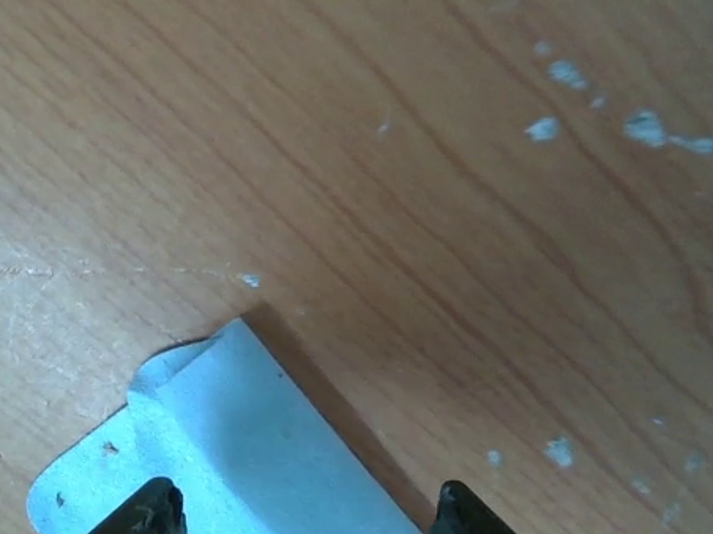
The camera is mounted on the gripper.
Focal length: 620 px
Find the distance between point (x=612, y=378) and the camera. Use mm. 116 millimetres
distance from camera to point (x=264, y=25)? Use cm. 10.1 centimetres
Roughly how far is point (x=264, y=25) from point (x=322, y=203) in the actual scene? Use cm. 3.0 centimetres
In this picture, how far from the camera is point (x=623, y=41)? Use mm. 104 millimetres
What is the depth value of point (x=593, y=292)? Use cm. 11.3 centimetres
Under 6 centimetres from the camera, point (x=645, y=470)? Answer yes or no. no
